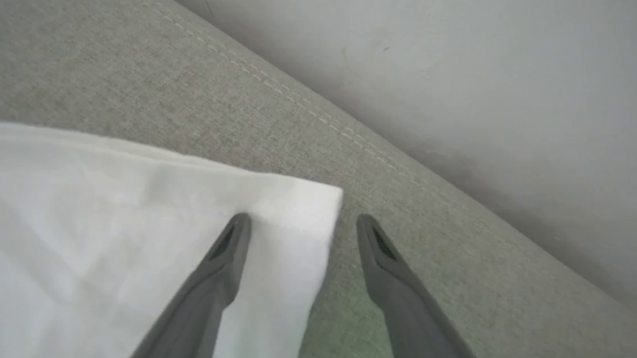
Operator: Distance between pixel [568, 62] and pixel [582, 17] please
(Unit: mm) Roughly is fine. Just the number.
Robot: 25
Operator: does the camera sit more than 200 mm from pixel [582, 17]
Return a boolean.
Robot: false
Operator: How far away does pixel [490, 173] sit from the point where this was shot? (Unit: mm) Roughly is fine. Just the number.
Robot: 250
Operator: i need the depth for pixel [450, 35]
(Unit: mm) Roughly is fine. Just the number.
Robot: 160
Operator: What's the depth of pixel [568, 62] in this frame? (Unit: mm) Roughly is fine. Just the number.
Robot: 138
Operator: Say the depth of pixel [384, 74]. (Unit: mm) Roughly is fine. Just the number.
Robot: 214
Operator: Is pixel [595, 202] in excess of 400 mm from the lens? Return a boolean.
Robot: false
Operator: Checking: how far is pixel [384, 74] from pixel [595, 202]? (Unit: mm) Roughly is fine. Just the number.
Robot: 186
